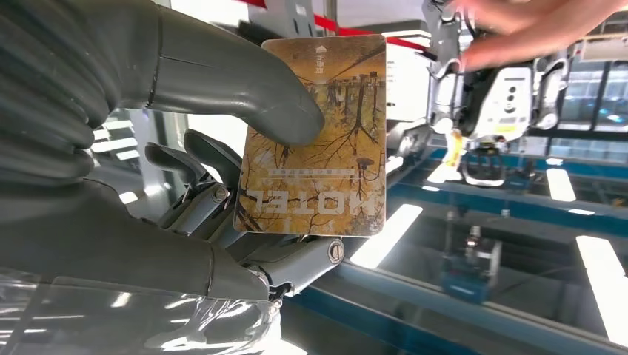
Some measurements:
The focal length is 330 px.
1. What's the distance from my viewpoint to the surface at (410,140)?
Around 551.4 centimeters
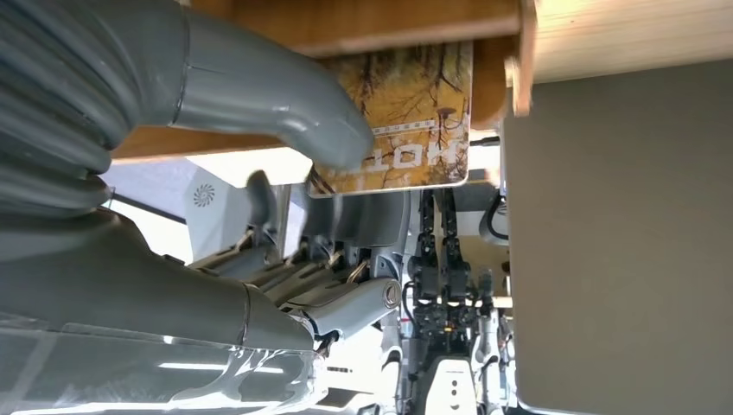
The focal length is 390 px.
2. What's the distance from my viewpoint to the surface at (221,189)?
Around 145.7 centimeters
